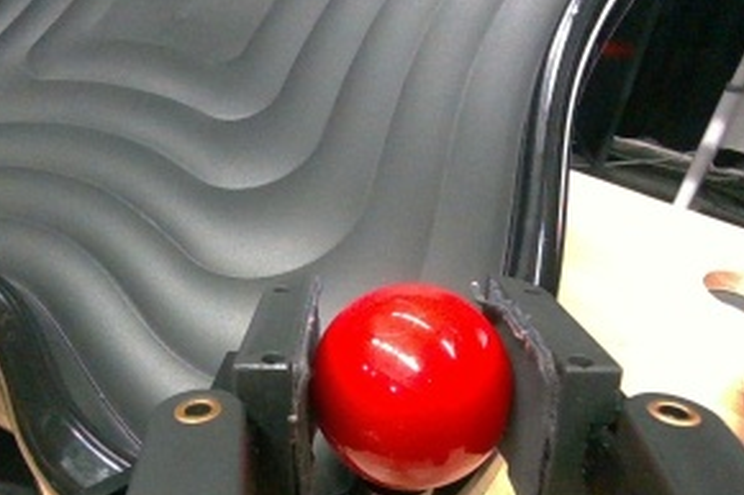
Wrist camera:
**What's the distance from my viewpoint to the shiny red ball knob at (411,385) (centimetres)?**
I'd say 8.0 cm.

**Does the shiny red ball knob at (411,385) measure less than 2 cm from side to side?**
no

